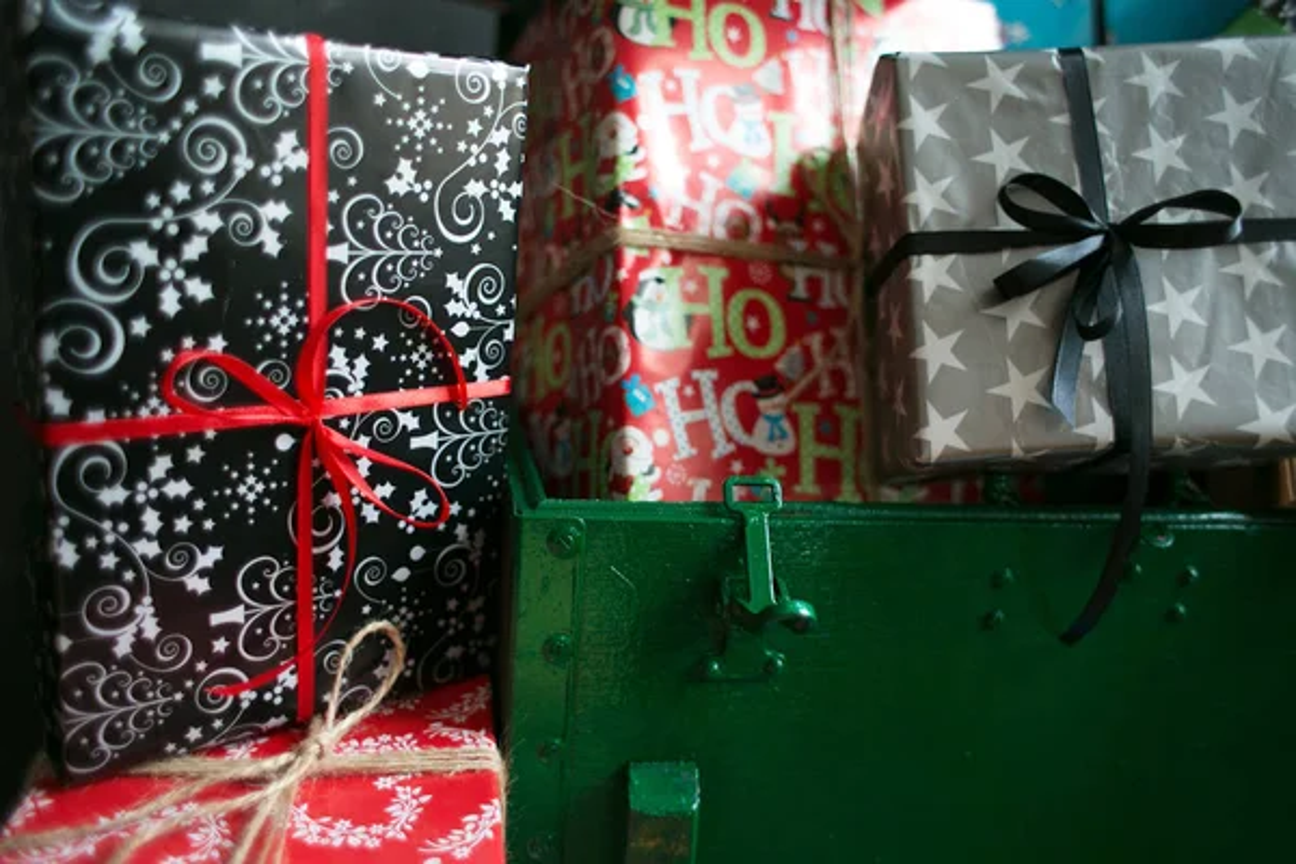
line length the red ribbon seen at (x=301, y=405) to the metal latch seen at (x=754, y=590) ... 18.5 cm
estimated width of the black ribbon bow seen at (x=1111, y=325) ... 10.3 cm
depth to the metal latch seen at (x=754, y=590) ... 42.8 cm
